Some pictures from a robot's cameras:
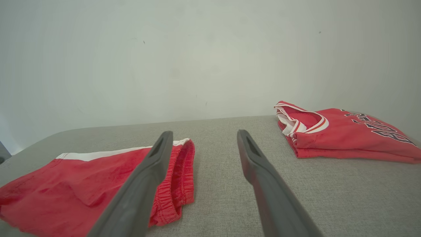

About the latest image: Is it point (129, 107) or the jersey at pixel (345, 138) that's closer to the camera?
jersey at pixel (345, 138)
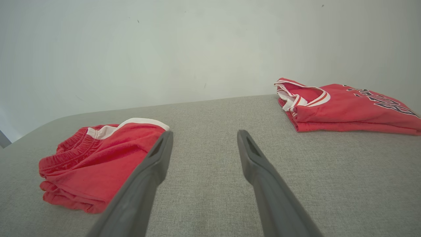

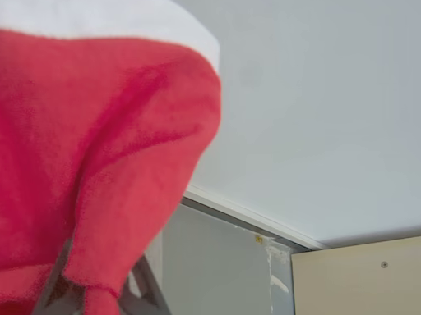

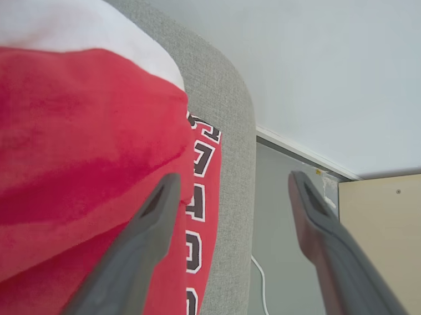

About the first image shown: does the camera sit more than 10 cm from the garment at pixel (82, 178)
Yes
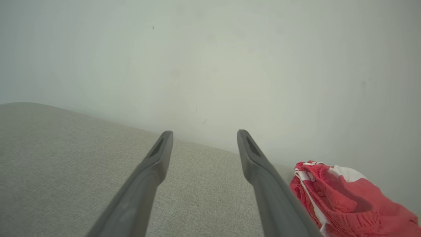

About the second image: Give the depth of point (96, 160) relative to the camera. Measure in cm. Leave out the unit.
22.6
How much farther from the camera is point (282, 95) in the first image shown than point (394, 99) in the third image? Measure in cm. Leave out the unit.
8.4
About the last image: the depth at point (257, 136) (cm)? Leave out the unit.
51.2
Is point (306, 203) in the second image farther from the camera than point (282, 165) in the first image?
No
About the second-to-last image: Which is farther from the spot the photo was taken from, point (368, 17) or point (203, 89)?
point (368, 17)
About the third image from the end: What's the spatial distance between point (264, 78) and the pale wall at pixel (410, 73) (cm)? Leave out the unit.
14.4
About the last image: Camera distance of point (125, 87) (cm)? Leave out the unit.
53.9
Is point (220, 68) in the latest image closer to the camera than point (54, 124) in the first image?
Yes
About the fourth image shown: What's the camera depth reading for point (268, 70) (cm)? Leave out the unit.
44.3
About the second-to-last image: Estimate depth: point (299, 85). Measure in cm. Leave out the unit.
46.7
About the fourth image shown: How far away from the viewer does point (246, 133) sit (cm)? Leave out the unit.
28.2
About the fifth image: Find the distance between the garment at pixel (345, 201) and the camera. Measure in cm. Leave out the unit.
19.0
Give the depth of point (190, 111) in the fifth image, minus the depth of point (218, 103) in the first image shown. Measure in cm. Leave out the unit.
-10.6
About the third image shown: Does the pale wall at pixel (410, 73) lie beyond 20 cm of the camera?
Yes
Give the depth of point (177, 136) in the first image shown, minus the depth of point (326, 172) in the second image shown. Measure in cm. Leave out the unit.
19.1
